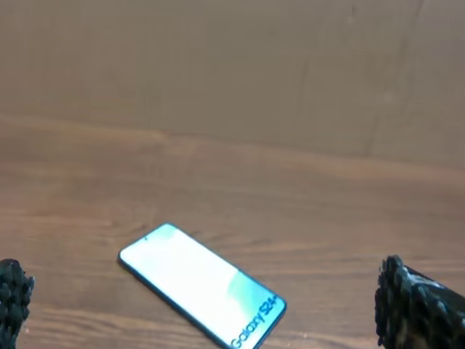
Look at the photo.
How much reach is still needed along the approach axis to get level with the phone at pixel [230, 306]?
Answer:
16.4 cm
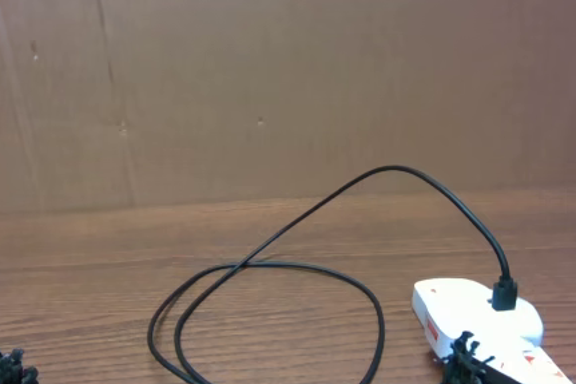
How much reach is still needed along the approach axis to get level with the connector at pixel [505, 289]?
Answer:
17.3 cm
